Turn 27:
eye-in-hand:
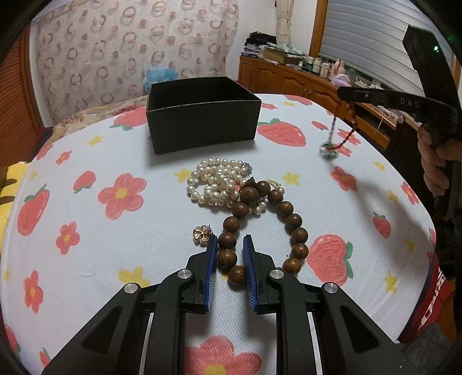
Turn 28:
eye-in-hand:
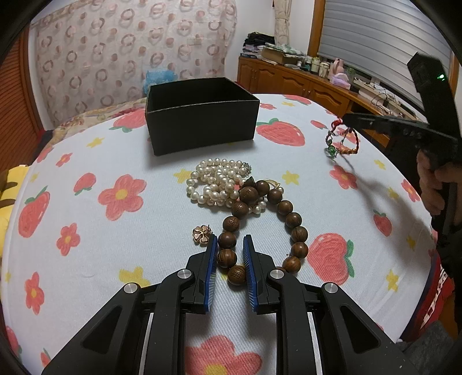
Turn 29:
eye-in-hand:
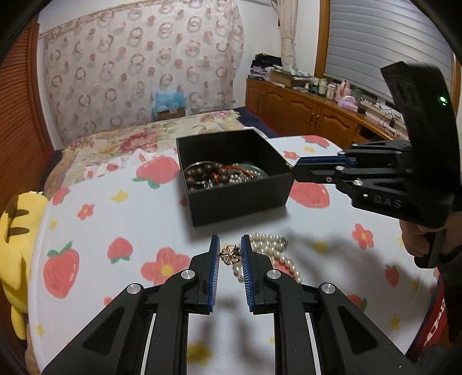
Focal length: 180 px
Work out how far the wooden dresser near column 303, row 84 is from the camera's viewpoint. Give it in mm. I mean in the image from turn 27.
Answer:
The camera is separated from the wooden dresser near column 303, row 84 by 1191 mm.
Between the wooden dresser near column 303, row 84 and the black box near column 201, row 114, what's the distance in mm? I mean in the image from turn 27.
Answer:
The straight-line distance between the wooden dresser near column 303, row 84 and the black box near column 201, row 114 is 1482 mm.
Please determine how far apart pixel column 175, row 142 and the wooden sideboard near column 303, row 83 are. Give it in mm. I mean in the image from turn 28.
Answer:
The wooden sideboard near column 303, row 83 lies at a distance from pixel column 175, row 142 of about 1495 mm.
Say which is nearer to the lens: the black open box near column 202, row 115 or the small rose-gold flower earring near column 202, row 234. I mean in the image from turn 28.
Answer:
Of the black open box near column 202, row 115 and the small rose-gold flower earring near column 202, row 234, the shallower in depth is the small rose-gold flower earring.
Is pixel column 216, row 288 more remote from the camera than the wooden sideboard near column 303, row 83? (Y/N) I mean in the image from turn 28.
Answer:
N
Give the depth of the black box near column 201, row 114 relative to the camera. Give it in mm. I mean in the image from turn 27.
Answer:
Along the camera's viewing axis, the black box near column 201, row 114 is 171 mm out.
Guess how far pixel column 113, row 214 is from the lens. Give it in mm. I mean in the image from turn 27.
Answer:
Seen from the camera, pixel column 113, row 214 lies at a depth of 136 mm.
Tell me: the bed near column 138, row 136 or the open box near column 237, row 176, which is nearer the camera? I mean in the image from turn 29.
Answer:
Of the bed near column 138, row 136 and the open box near column 237, row 176, the one in front from the camera's view is the open box.
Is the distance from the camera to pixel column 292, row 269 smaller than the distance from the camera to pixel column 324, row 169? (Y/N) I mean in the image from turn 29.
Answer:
N
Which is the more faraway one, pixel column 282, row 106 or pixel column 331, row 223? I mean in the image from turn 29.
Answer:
Checking pixel column 282, row 106 against pixel column 331, row 223, the farther from the camera turns out to be pixel column 282, row 106.
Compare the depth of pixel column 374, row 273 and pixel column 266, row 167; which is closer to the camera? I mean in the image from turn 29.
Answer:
Comparing how far pixel column 374, row 273 and pixel column 266, row 167 are from the camera, the nearer is pixel column 374, row 273.
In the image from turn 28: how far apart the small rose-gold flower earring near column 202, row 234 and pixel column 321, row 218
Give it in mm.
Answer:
The segment joining the small rose-gold flower earring near column 202, row 234 and pixel column 321, row 218 has a length of 110 mm.
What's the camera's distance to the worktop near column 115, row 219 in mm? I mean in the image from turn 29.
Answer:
The worktop near column 115, row 219 has a depth from the camera of 204 mm.
